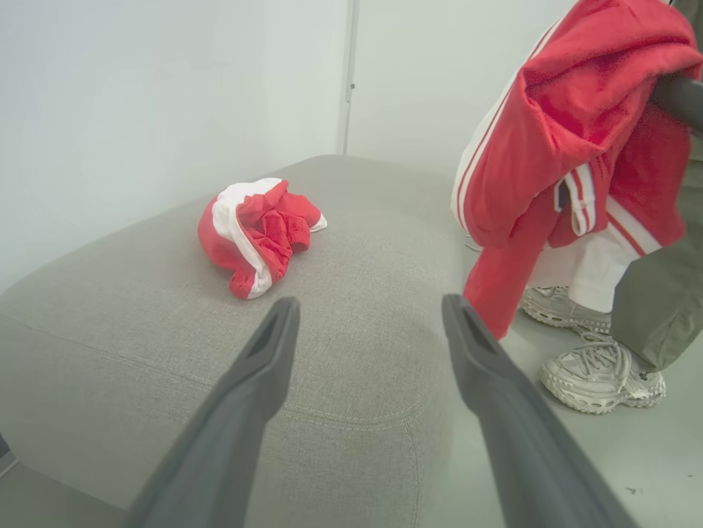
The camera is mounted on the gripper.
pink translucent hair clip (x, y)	No pink translucent hair clip in this image
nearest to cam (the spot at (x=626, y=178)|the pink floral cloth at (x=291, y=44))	Not in this picture
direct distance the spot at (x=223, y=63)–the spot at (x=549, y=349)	104.7 centimetres
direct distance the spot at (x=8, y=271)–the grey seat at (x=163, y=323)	36.5 centimetres
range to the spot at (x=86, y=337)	37.0 centimetres
